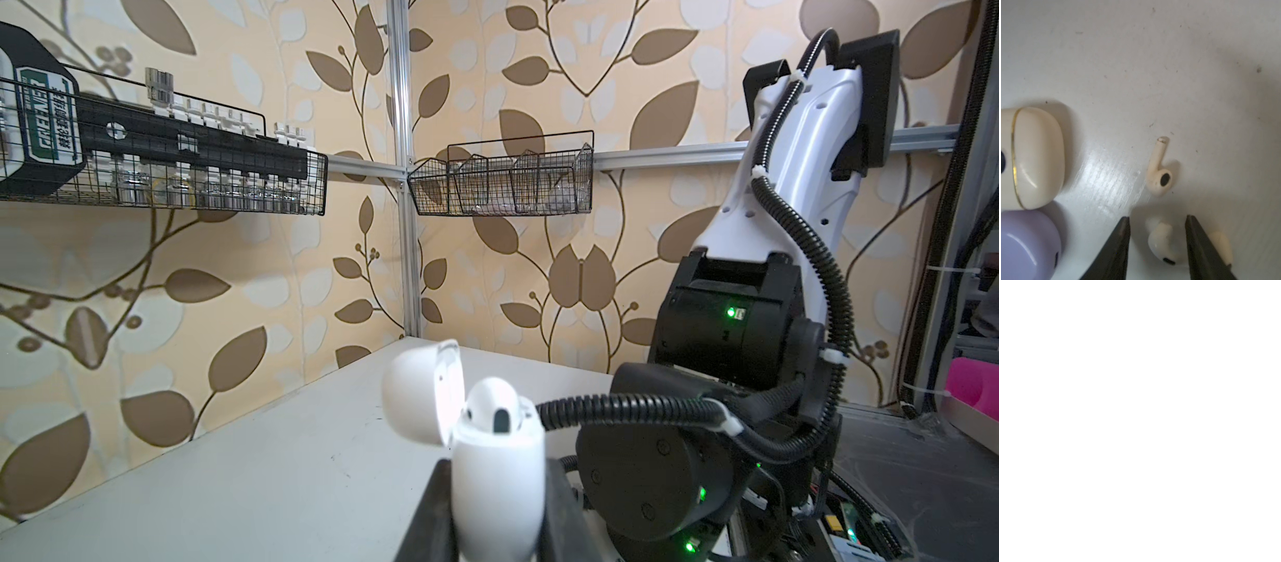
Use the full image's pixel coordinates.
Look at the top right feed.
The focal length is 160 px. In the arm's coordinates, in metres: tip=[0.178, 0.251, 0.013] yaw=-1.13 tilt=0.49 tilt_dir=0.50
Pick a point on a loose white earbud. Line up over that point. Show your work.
Loose white earbud: at (1162, 242)
Spot straight below the gripper: (1156, 221)
Offset right in the picture ~ 0.003 m
Offset up in the picture ~ -0.012 m
Picture right, in the arm's axes = (cos(yaw), sin(yaw)) = (cos(-1.13), sin(-1.13)) = (0.427, -0.904)
Picture up, in the arm's axes = (-sin(yaw), cos(yaw)) = (0.904, 0.427)
Move = offset right * picture right + offset up * picture up = 0.003 * (0.427, -0.904) + (-0.012) * (0.904, 0.427) = (-0.010, -0.008) m
New position = tip + move = (0.178, 0.251) + (-0.010, -0.008) = (0.168, 0.243) m
Length of the move = sqrt((-0.010)**2 + (-0.008)**2) = 0.013 m
Lined up to begin with (within 0.02 m)? 0.013 < 0.02, so yes
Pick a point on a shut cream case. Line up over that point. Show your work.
Shut cream case: at (1018, 157)
Spot straight below the gripper: (1156, 221)
Offset right in the picture ~ -0.069 m
Offset up in the picture ~ 0.040 m
Picture right, in the arm's axes = (cos(yaw), sin(yaw)) = (cos(-1.13), sin(-1.13)) = (0.427, -0.904)
Picture up, in the arm's axes = (-sin(yaw), cos(yaw)) = (0.904, 0.427)
Move = offset right * picture right + offset up * picture up = -0.069 * (0.427, -0.904) + 0.040 * (0.904, 0.427) = (0.007, 0.079) m
New position = tip + move = (0.178, 0.251) + (0.007, 0.079) = (0.185, 0.330) m
Length of the move = sqrt(0.007**2 + 0.079**2) = 0.079 m
Lined up to begin with (within 0.02 m)? 0.079 >= 0.02, so no
